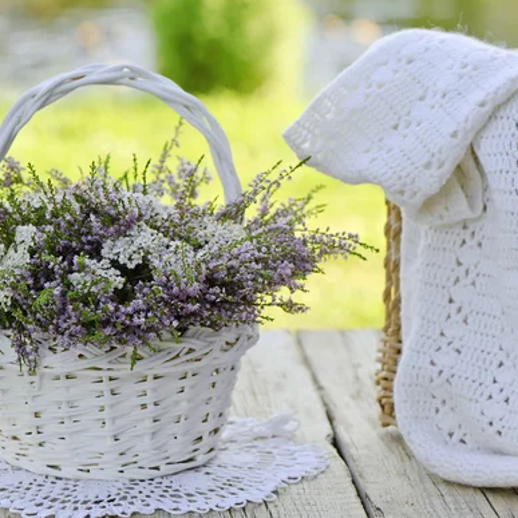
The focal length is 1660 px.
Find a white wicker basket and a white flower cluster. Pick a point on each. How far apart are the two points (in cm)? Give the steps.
White wicker basket: at (94, 379), depth ~ 119.9 cm
White flower cluster: at (6, 264), depth ~ 117.3 cm
Difference in the image plane ~ 10.2 cm
Depth difference = 119.9 - 117.3 = 2.6 cm
Total distance = sqrt(difference in the image plane**2 + depth difference**2) = sqrt(10.2**2 + 2.6**2) = 10.5 cm
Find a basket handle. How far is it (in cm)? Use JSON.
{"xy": [102, 78], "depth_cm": 122.2}
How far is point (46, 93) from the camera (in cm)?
122.1
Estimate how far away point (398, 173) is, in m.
1.229
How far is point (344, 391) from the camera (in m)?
1.496
